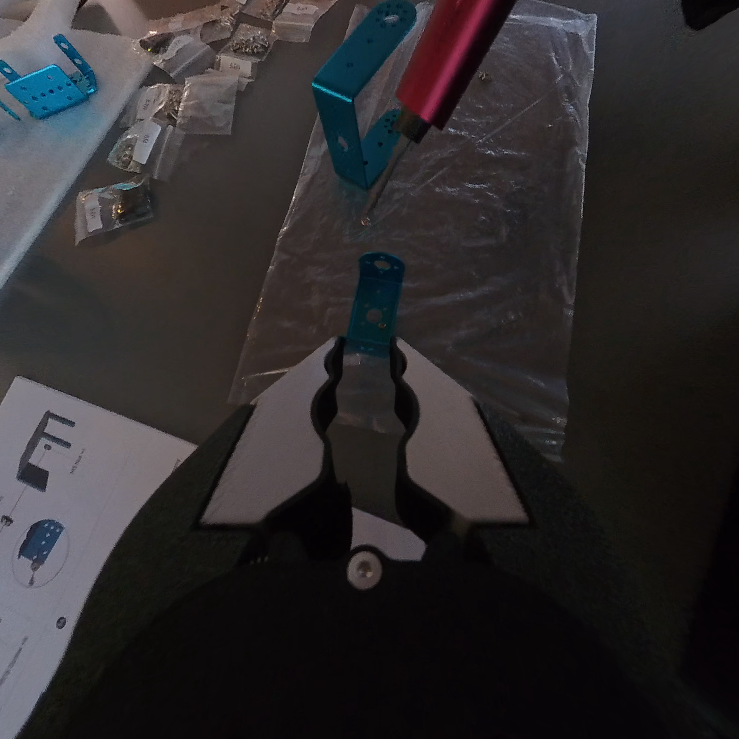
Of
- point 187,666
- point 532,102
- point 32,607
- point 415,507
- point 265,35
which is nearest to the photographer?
point 187,666

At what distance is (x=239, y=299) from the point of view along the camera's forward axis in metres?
0.19

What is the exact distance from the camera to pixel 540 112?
19.6 centimetres

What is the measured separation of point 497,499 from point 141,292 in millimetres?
235

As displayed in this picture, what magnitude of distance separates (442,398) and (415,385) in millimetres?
10

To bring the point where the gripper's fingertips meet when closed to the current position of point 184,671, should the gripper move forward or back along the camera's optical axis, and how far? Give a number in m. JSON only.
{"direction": "back", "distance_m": 0.112}

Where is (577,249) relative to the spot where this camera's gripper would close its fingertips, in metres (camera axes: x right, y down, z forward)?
(0.115, -0.051, 0.018)

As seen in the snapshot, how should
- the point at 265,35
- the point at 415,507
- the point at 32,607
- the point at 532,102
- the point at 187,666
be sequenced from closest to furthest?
the point at 187,666
the point at 415,507
the point at 32,607
the point at 532,102
the point at 265,35

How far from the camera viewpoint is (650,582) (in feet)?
0.43

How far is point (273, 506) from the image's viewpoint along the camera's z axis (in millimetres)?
65

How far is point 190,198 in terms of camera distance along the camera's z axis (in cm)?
21.6

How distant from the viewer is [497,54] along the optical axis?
0.21m

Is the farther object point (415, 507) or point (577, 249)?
point (577, 249)

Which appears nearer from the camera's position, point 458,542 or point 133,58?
point 458,542

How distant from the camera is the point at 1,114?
0.845 ft

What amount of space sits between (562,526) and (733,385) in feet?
0.52

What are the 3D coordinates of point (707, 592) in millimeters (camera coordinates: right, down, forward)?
(139, 92, 127)

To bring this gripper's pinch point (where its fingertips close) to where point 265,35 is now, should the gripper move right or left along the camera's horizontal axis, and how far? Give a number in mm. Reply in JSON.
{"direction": "left", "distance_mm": 82}

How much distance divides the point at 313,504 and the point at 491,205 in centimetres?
19.2

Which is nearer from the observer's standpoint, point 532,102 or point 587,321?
point 587,321

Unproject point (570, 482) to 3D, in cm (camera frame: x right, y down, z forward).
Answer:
(9.3, 5.2, 14.4)

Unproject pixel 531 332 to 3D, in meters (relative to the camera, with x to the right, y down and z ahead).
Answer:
(0.085, -0.019, 0.163)

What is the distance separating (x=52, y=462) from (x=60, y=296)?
111 millimetres

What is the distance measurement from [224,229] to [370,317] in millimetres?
126

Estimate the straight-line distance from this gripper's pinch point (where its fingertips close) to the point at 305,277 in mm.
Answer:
67

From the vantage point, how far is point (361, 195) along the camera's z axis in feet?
0.65

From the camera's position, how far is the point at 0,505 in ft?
0.58
